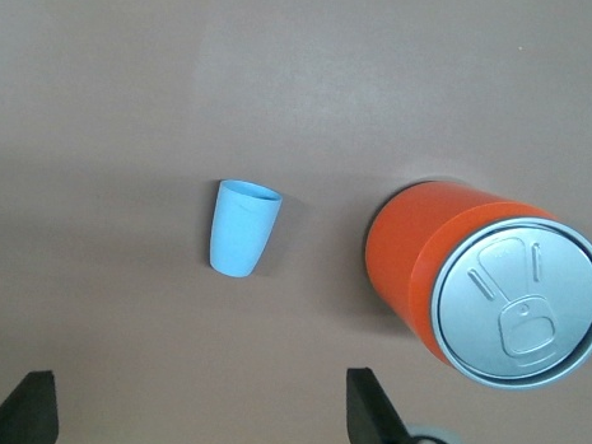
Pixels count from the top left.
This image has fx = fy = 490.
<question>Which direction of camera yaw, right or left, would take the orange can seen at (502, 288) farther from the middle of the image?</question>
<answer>left</answer>
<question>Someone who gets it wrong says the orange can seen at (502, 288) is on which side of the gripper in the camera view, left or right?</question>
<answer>left</answer>
